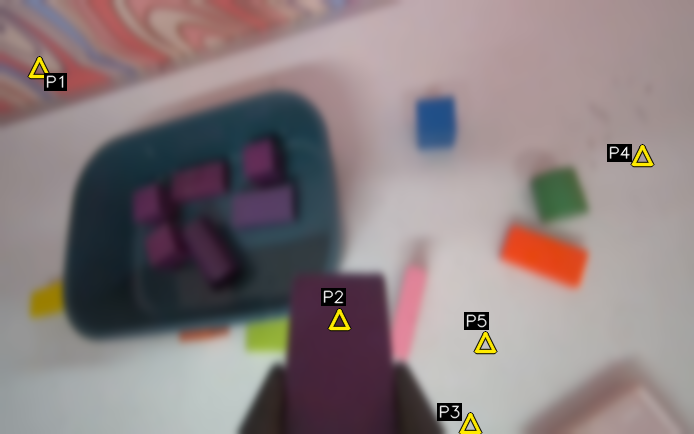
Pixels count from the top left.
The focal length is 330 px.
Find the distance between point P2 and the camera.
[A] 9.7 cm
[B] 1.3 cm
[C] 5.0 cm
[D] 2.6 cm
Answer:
[A] 9.7 cm
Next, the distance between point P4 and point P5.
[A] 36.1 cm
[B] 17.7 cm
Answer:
[B] 17.7 cm
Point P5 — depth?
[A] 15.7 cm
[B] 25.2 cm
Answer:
[B] 25.2 cm
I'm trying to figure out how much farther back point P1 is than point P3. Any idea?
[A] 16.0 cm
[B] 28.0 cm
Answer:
[A] 16.0 cm
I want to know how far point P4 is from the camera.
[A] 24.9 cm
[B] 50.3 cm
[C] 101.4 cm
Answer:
[A] 24.9 cm
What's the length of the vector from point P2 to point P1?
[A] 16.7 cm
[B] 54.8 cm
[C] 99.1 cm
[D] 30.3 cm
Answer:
[B] 54.8 cm
